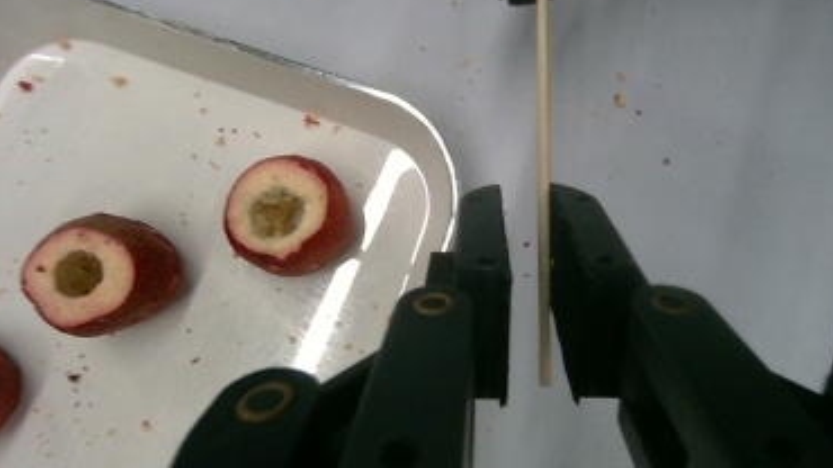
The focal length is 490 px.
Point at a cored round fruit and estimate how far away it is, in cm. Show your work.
Pixel: (289, 219)
Endpoints: (226, 216), (352, 216)
Apparent span = 352 - 226 = 126 px
True span ≈ 3.0 cm
Distance from the camera = focal length · true span / apparent span = 490 · 3.0 / 126 = 11.7 cm
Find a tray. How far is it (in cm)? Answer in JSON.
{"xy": [145, 106], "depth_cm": 14.2}
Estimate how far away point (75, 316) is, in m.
0.113
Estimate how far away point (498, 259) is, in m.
0.076
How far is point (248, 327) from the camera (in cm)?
13.2
